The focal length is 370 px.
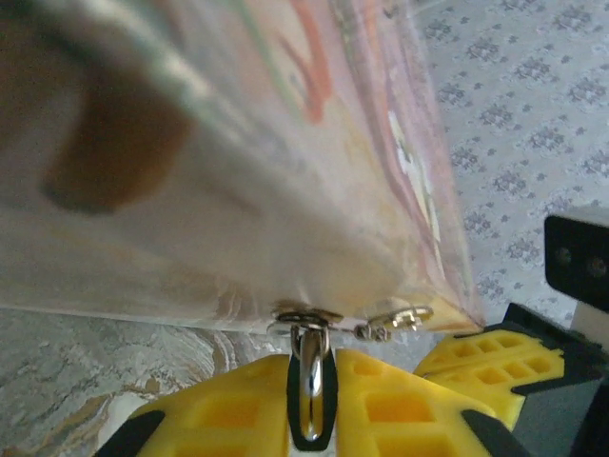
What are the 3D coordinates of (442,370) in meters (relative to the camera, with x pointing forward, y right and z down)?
(0.140, 0.053, 0.054)

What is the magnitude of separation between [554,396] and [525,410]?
1.2 centimetres

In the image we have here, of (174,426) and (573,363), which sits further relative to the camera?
(573,363)

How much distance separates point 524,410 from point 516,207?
1.849 feet

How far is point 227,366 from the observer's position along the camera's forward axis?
14.8 centimetres

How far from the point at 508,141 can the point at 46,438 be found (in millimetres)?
690

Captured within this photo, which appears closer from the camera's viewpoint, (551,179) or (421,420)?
(421,420)

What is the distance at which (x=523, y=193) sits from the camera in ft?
1.987

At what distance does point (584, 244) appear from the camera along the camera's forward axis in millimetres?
155

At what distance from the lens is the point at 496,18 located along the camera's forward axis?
2.013ft

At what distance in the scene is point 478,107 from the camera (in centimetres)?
63.1

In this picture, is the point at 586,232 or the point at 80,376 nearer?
the point at 80,376

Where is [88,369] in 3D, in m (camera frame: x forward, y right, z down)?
(0.096, -0.056, 0.037)

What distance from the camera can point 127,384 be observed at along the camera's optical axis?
4.18 inches

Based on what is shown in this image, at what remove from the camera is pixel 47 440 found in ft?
0.279

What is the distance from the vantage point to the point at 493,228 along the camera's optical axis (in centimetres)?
62.4

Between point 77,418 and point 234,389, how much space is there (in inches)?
1.98
